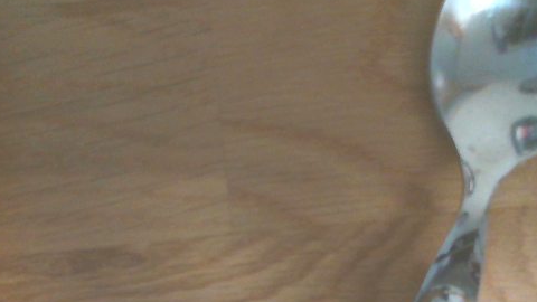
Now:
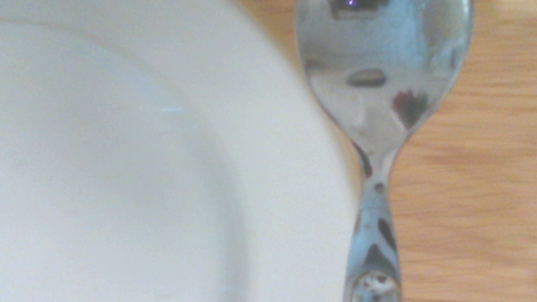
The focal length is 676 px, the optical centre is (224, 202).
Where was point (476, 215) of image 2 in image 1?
[143, 99]
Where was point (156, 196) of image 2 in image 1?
out of view
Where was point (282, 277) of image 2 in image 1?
out of view
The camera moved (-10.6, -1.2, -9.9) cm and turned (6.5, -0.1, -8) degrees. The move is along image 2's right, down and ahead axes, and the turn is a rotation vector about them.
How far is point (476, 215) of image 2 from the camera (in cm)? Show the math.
In image 1: (143, 99)
Lens distortion: small
With the camera's turn undone = (143, 99) rotated by (-6.5, 0.1, 8) degrees = (155, 166)
Parallax in x = 155 - 476 = -321 px
Pixels from centre = 155 - 224 = -69 px
Depth = (focal length * move right - pixels from centre * move ahead) / parallax = (676 * (-10.6) - (-69) * (-9.9)) / (-321) = (-7165.6 - 683.1) / (-321) = -7848.7 / (-321) = 24.5 cm
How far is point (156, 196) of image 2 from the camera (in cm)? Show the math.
In image 1: out of view, so can't triangulate
Depth ≈ 24.8 cm
